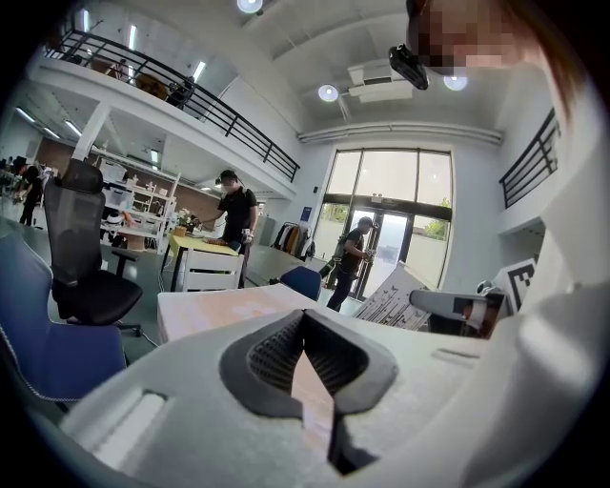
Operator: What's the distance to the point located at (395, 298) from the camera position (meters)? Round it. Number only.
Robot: 0.2
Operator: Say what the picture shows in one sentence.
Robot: A wide-angle view from a gripper shows a spacious indoor workspace with people, chairs, tables and tall glass doors.
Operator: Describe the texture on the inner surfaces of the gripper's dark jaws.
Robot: Small raised bumps or ridges
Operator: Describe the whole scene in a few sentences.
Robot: A fisheye view looks past a gripper with dark jaws into a bright, high-ceilinged room with railed upper levels. Two people in dark clothes stand in the middle of the room, one by a yellow table and one near tall glass doors. Chairs, a pale tabletop and white shelves full of items are also visible.
